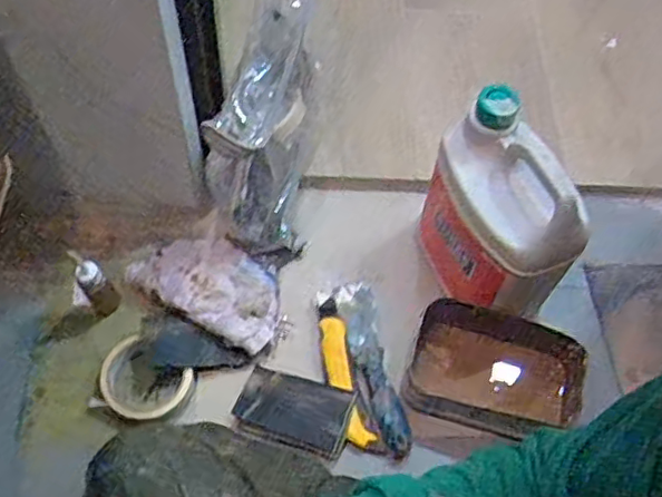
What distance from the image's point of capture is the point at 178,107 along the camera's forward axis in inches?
27.56

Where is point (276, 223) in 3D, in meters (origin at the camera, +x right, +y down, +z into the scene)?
(-0.065, -0.030, 0.828)

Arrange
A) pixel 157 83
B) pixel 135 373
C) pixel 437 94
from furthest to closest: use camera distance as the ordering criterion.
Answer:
pixel 437 94, pixel 135 373, pixel 157 83

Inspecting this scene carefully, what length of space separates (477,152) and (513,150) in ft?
0.112

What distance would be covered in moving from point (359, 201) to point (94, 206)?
32.0cm

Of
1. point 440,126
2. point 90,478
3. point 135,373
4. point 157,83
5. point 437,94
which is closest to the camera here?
point 90,478

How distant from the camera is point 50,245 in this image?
0.793m

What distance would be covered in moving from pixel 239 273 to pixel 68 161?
0.737 ft

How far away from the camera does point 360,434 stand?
0.725 meters

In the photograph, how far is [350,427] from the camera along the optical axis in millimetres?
726

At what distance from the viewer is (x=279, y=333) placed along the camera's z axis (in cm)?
76.7

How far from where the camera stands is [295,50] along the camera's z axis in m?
0.842

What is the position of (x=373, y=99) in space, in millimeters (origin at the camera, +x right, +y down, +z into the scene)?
(66, -230, 1058)

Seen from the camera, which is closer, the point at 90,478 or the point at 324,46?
the point at 90,478

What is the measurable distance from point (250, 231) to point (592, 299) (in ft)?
1.358

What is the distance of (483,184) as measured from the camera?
646 millimetres

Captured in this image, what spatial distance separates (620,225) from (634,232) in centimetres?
2.8

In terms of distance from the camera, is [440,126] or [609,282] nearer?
[609,282]

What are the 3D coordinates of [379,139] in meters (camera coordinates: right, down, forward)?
(0.083, -0.186, 1.172)

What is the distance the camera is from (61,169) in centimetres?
74.9

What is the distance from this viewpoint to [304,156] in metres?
0.881

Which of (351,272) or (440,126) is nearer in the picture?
(351,272)

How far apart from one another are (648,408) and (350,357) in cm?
39.0
